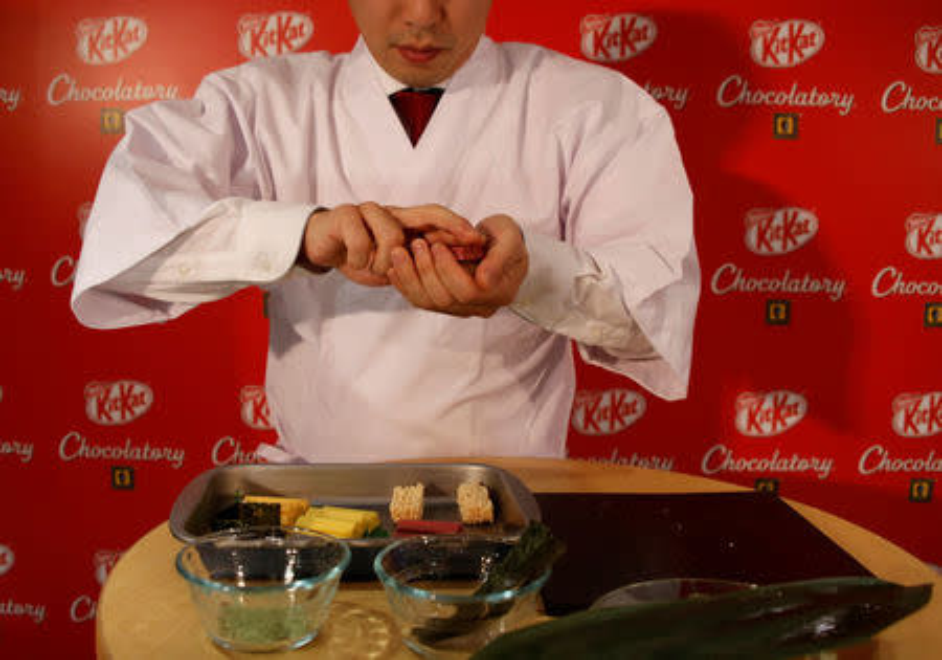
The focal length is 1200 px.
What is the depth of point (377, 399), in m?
1.395
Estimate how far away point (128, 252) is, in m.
1.228
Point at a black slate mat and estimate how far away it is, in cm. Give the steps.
Pixel: (679, 543)
Edge pixels: (557, 535), (850, 556)
Span in pixels = sqrt((850 - 557)^2 + (556 - 535)^2) = 294 px
True span: about 25.2 cm
Depth = focal length * true span / span in pixels = 1200 * 25.2 / 294 = 102.9 cm
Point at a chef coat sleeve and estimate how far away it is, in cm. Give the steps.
Pixel: (620, 246)
Edge pixels: (620, 86), (629, 376)
Span in pixels = sqrt((629 - 620)^2 + (376 - 86)^2) = 290 px
True span: about 32.0 cm
Depth = focal length * true span / span in pixels = 1200 * 32.0 / 290 = 132.4 cm
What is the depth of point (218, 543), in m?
0.920
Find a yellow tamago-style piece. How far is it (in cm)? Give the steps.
Pixel: (283, 506)
Edge pixels: (243, 497), (306, 510)
Span in pixels = sqrt((306 - 243)^2 + (510 - 497)^2) = 64 px
True span: about 5.4 cm
Depth = focal length * true span / span in pixels = 1200 * 5.4 / 64 = 101.2 cm
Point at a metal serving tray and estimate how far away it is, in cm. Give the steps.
Pixel: (359, 497)
Edge pixels: (178, 497), (534, 501)
Span in pixels = sqrt((534 - 178)^2 + (501 - 497)^2) = 356 px
True span: about 32.7 cm
Depth = focal length * true span / span in pixels = 1200 * 32.7 / 356 = 110.2 cm
